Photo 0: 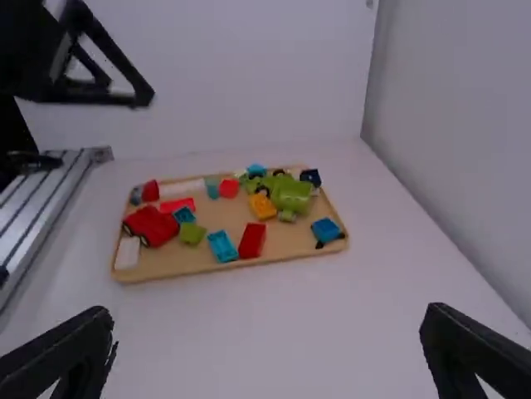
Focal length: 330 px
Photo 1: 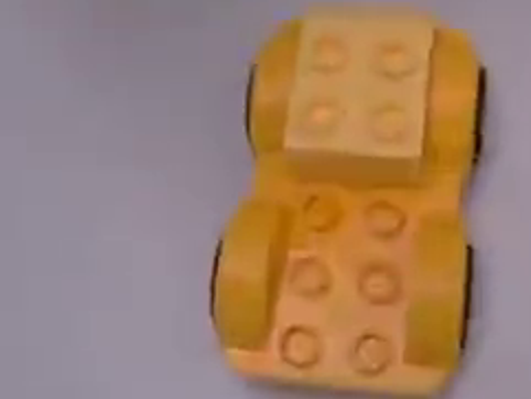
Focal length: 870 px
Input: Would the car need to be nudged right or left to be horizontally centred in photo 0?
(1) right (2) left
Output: (1) right
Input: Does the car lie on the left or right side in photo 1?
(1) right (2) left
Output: (1) right
